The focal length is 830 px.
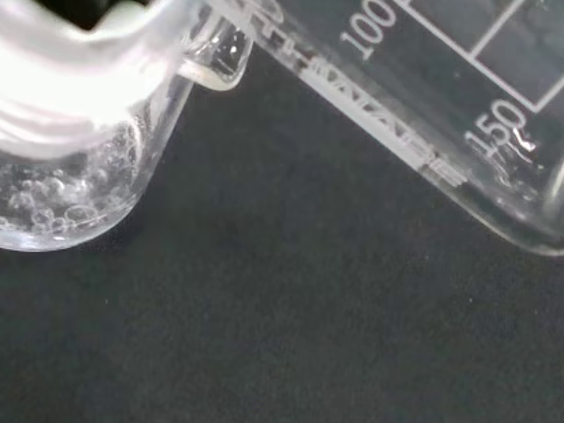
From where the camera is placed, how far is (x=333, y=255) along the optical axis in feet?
0.83

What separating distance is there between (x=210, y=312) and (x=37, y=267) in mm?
47

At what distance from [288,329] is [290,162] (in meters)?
0.06

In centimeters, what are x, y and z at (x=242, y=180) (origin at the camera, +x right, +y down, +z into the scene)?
(-1.2, -1.0, 25.3)

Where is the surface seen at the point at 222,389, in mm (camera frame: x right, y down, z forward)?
(-16, 48, 224)

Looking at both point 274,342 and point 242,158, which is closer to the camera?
point 274,342

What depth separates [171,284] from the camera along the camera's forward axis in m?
0.23

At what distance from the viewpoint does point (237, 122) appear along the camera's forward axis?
0.856ft

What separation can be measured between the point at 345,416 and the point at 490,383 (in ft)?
0.17

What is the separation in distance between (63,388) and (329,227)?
0.303ft

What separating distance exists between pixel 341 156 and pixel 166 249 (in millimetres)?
69

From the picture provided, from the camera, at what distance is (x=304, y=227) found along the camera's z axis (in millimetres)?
254

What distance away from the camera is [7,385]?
0.20 m

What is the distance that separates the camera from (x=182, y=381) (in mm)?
221

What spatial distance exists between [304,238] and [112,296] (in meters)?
0.06

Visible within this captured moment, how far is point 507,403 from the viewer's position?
0.829 feet

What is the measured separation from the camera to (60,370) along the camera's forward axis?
0.693 feet

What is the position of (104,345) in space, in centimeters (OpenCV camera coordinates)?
(-4.6, 3.5, 21.8)

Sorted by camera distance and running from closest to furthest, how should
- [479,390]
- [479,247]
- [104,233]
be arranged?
[104,233] → [479,390] → [479,247]

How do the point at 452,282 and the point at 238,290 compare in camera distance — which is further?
the point at 452,282

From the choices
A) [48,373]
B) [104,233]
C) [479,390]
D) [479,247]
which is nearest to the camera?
[48,373]

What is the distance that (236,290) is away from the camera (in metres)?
0.24
